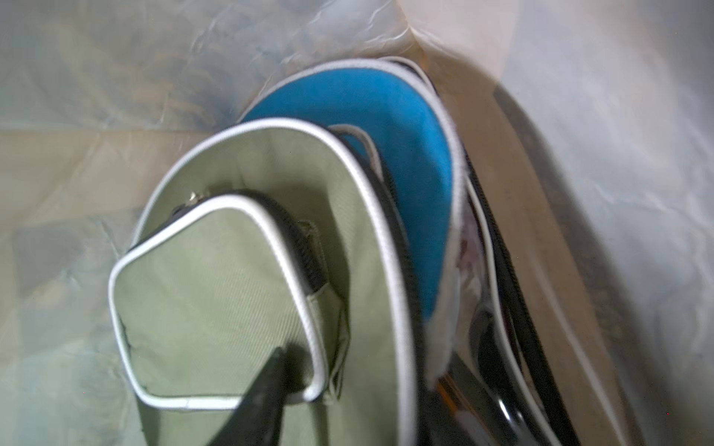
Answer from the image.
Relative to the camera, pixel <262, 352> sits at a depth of 8.8 centimetres.
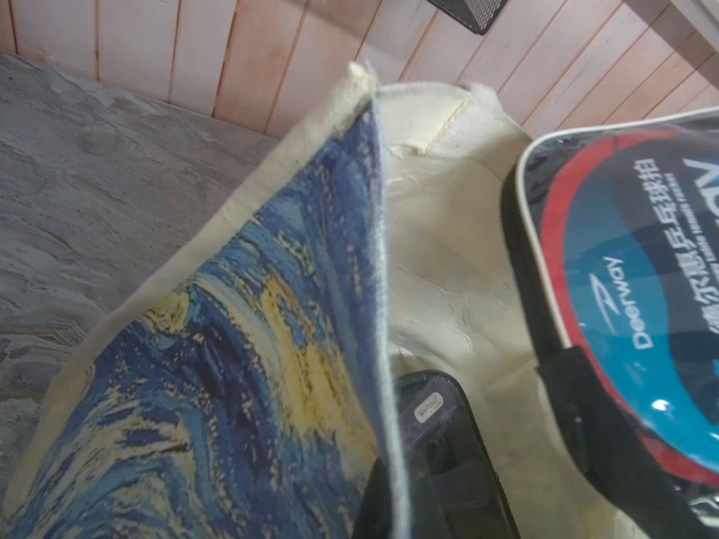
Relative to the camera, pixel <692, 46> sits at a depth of 49.1 centimetres.
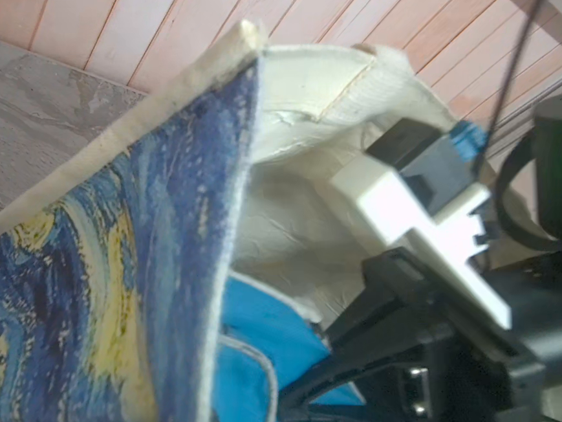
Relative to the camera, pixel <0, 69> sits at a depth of 40.4 centimetres.
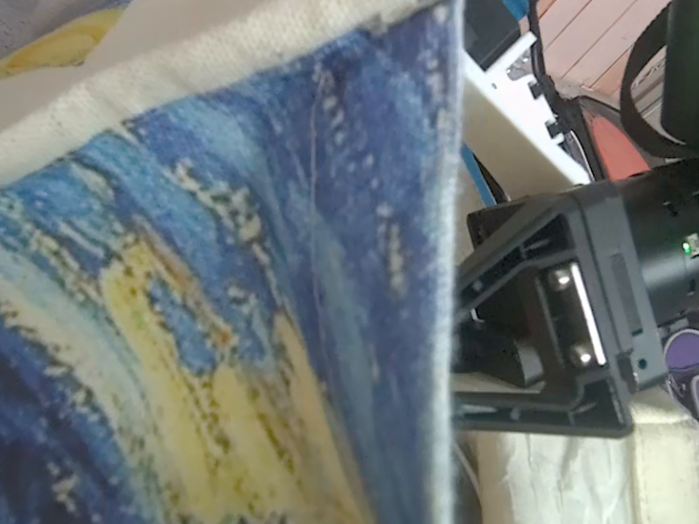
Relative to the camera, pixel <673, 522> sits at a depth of 24.9 centimetres.
